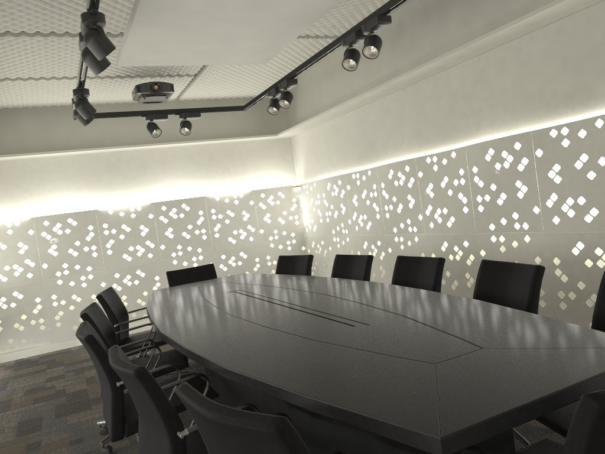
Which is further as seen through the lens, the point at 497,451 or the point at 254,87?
the point at 254,87

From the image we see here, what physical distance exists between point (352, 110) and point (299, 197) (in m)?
1.61

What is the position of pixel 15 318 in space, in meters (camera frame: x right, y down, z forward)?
(-2.86, 0.91, 5.22)

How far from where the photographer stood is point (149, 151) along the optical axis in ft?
19.5

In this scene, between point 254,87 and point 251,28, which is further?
point 254,87

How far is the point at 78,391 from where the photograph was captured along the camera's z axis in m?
3.93

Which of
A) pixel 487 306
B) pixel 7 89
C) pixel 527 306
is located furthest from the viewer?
pixel 7 89

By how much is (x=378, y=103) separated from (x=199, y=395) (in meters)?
4.11

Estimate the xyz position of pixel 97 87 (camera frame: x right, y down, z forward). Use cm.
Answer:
(-191, -130, 488)

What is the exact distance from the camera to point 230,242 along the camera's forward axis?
242 inches

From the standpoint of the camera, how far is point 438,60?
3687 mm

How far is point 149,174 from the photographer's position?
594 centimetres

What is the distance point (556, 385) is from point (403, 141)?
361 cm

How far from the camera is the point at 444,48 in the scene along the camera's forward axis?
4.02 metres

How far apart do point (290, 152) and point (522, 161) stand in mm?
3610

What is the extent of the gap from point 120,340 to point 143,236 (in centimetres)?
238

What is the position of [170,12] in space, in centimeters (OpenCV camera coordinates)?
(-63, -103, 252)

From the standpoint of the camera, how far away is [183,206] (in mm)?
6094

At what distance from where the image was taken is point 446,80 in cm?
404

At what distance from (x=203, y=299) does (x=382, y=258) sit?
241cm

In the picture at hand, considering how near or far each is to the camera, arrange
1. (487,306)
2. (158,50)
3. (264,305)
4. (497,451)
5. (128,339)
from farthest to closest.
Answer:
(128,339), (158,50), (264,305), (487,306), (497,451)

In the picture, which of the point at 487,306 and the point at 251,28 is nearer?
the point at 487,306

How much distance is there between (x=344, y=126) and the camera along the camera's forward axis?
5480 millimetres
